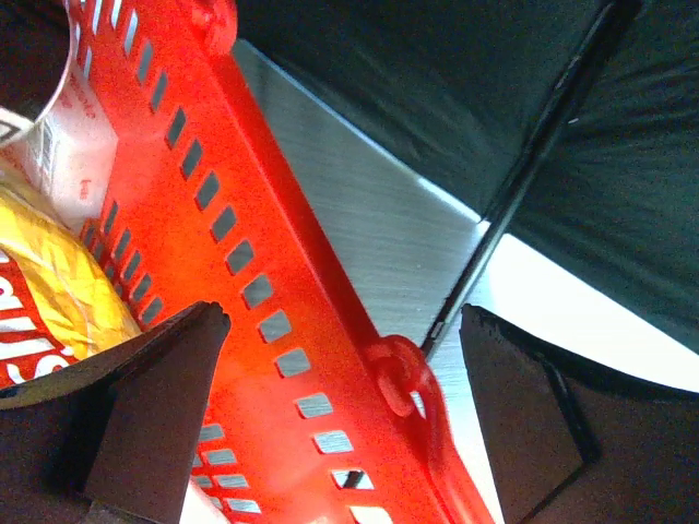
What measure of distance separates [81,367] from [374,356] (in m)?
0.084

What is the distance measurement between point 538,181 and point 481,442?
0.315 m

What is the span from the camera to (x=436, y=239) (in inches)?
22.07

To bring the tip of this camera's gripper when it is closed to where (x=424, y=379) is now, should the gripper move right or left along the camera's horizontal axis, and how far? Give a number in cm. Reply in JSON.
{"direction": "right", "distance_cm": 2.7}

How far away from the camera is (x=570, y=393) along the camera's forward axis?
0.079 meters

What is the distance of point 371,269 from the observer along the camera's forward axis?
47.8 centimetres

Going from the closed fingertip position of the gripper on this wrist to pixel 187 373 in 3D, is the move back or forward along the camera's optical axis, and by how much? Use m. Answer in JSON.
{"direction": "back", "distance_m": 0.031}

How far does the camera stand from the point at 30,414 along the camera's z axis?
60mm

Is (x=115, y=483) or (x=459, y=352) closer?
(x=115, y=483)

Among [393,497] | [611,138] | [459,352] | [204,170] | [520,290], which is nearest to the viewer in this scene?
[393,497]

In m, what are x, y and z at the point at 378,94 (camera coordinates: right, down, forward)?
(0.034, -0.208, 0.524)

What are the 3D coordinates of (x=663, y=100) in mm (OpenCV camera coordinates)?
(257, -134, 349)

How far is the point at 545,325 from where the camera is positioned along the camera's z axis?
2.042 ft

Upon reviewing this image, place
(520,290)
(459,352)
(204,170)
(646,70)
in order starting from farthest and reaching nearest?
(520,290)
(459,352)
(646,70)
(204,170)

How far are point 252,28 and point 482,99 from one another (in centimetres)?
28.0

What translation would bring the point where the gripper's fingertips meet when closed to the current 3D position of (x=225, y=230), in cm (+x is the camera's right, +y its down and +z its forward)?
(-4.8, -3.2, 2.7)

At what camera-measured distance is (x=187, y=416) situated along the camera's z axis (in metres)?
0.119

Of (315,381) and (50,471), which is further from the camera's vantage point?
(315,381)

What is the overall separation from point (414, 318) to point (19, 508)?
44.0cm

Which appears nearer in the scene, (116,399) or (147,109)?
(116,399)

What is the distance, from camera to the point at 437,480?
133 mm

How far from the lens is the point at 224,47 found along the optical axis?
0.158 m

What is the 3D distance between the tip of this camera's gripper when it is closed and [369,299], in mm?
312

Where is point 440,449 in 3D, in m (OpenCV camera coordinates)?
(0.028, 0.058, 0.133)

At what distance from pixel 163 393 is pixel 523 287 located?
60.7 cm

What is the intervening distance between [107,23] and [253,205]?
4.71 inches

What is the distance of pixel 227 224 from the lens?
175mm
